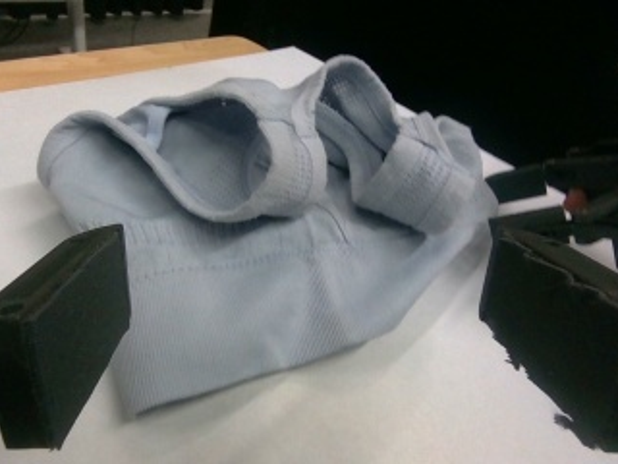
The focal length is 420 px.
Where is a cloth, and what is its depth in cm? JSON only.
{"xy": [244, 252], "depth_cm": 21.9}
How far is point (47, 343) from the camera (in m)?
0.065
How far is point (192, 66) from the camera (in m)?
0.443
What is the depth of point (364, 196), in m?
0.244
